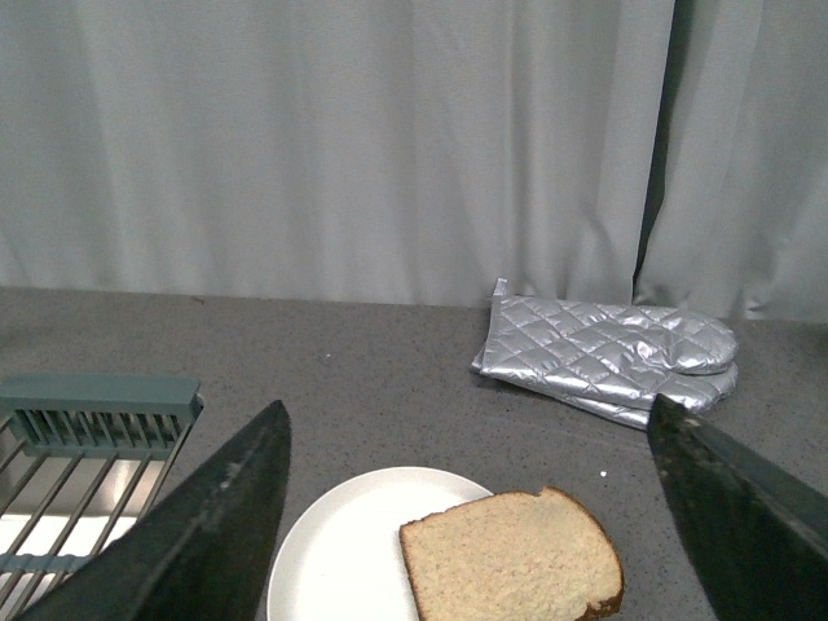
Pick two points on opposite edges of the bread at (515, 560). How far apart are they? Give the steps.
Physical size ≈ 14.0 cm
Edge pixels: (408, 575), (612, 547)
Apparent size = √((612 − 408)² + (575 − 547)²) = 206 px
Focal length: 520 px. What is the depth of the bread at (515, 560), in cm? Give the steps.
Depth = focal length × physical size ÷ apparent size = 520 × 14.0 ÷ 206 = 35.3 cm
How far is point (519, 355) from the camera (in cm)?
51.5
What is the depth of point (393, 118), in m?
0.538
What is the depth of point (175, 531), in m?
0.066
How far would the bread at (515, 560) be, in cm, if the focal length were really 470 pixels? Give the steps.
Depth = focal length × physical size ÷ apparent size = 470 × 14.0 ÷ 206 = 31.9 cm
